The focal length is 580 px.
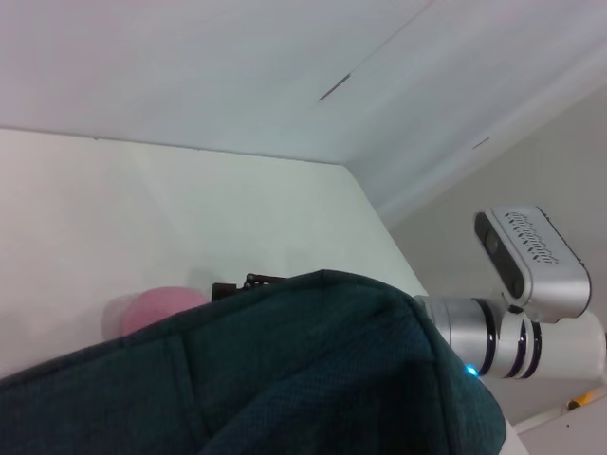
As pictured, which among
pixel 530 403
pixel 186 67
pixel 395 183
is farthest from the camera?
pixel 530 403

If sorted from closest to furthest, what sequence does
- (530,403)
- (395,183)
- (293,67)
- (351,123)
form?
1. (293,67)
2. (351,123)
3. (395,183)
4. (530,403)

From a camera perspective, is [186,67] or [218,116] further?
[218,116]

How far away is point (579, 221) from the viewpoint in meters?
1.319

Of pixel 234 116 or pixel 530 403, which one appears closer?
pixel 234 116

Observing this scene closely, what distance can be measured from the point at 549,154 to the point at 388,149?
23.29 inches

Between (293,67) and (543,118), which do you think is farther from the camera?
(543,118)

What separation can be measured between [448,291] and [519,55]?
75.6 centimetres

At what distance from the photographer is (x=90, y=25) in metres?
0.350

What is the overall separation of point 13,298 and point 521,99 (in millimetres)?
916

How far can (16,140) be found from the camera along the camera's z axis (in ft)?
1.341

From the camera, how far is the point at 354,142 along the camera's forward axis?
811 millimetres

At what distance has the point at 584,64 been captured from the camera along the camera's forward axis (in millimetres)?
1020

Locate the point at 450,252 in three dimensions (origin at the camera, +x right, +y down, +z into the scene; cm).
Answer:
(37.8, 5.6, 143.4)

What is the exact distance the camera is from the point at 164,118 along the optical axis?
49.6cm

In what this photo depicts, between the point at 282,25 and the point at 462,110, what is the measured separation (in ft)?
1.755

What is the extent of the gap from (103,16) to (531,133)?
117.9cm

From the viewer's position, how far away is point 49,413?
293 millimetres

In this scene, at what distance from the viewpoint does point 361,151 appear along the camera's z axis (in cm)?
86.5

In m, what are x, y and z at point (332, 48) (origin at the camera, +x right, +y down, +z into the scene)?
(0.032, -0.164, 0.524)

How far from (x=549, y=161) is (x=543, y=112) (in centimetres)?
15.7

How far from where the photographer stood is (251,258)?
566mm

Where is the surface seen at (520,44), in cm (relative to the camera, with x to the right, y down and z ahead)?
(29.1, -24.4, 76.4)
